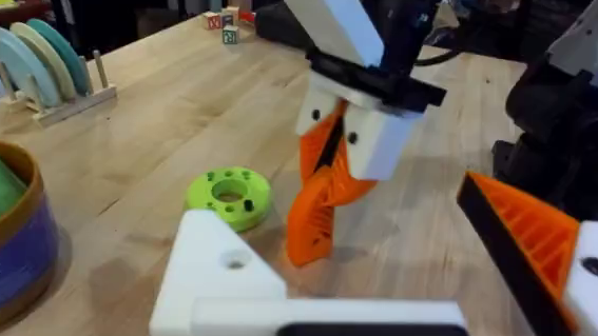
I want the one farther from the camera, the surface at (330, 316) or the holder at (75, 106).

The holder at (75, 106)

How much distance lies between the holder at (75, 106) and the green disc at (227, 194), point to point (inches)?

About 11.5 in

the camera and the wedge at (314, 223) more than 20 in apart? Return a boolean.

False

